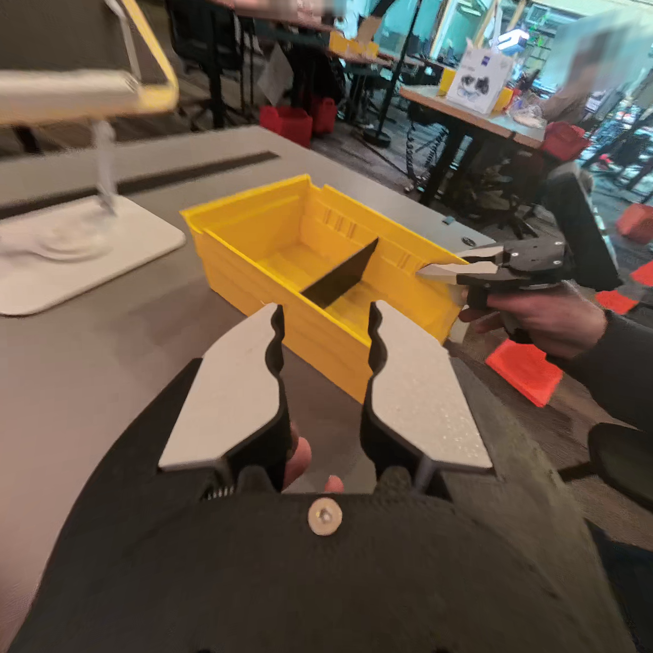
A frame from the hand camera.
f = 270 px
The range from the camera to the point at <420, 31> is 182.4 in.
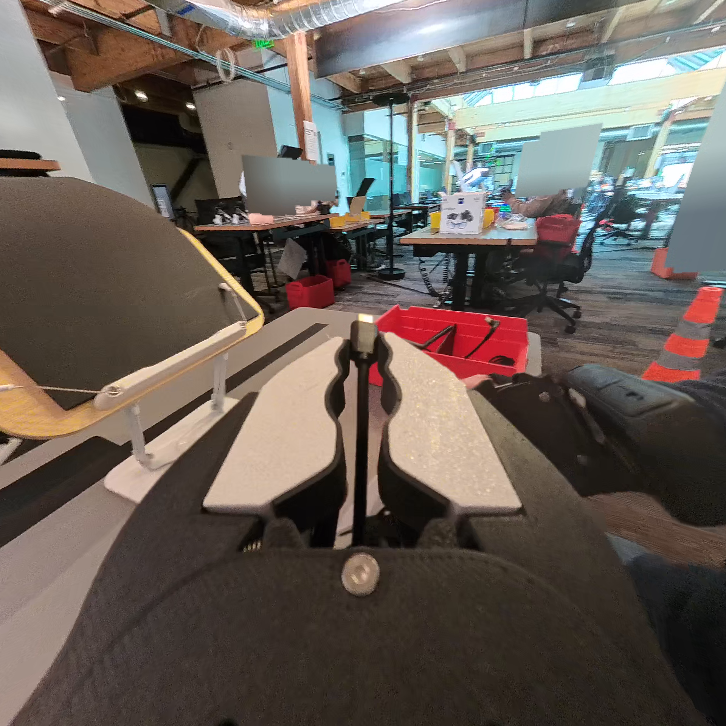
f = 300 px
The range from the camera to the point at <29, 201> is 16.2 in.
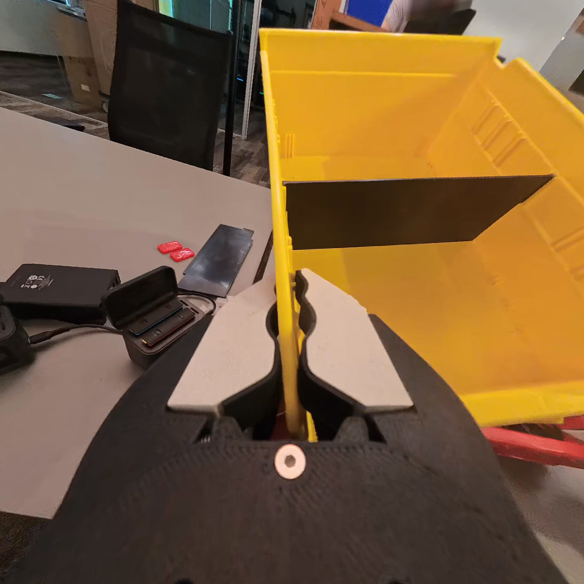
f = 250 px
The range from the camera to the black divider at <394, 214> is 7.6 in.
